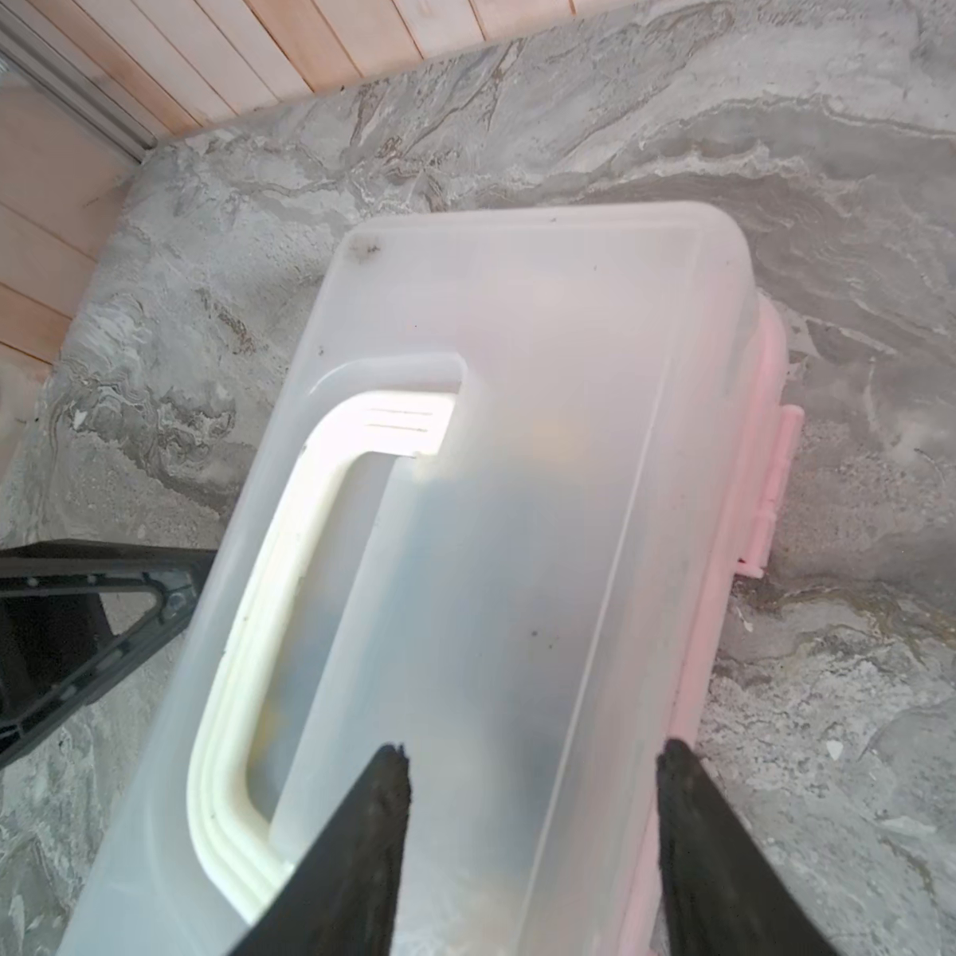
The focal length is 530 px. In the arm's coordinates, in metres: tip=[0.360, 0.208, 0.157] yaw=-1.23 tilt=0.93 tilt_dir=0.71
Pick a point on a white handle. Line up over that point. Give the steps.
White handle: at (396, 423)
Going straight down, the gripper lands at: (564, 759)
Error right in the image ≈ -0.042 m
Error up in the image ≈ 0.077 m
Image right, in the arm's axes = (cos(yaw), sin(yaw)) = (cos(-1.23), sin(-1.23)) = (0.334, -0.942)
Image up, in the arm's axes = (-sin(yaw), cos(yaw)) = (0.942, 0.334)
Move = error right × image right + error up × image up = -0.042 × (0.334, -0.942) + 0.077 × (0.942, 0.334) = (0.059, 0.065) m
Target = tip + move = (0.360, 0.208) + (0.059, 0.065) = (0.419, 0.273) m
Distance to move = √(0.059² + 0.065²) = 0.088 m
Already lined up (within 0.02 m)? 0.088 ≥ 0.02, so no
